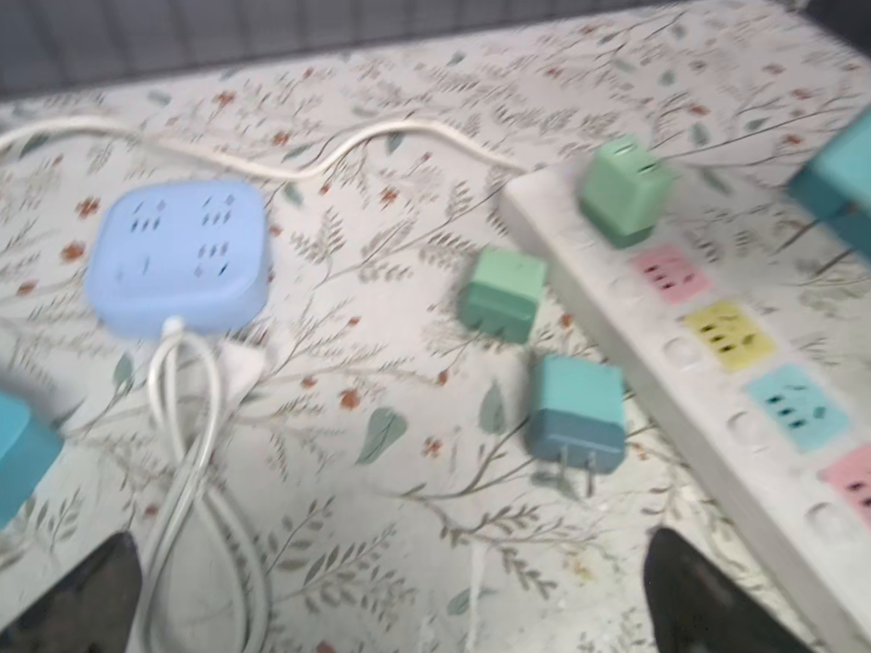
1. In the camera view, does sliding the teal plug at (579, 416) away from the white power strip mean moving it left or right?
left
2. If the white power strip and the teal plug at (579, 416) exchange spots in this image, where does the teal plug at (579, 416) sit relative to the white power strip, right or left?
right
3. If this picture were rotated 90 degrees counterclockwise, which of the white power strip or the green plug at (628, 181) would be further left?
the green plug
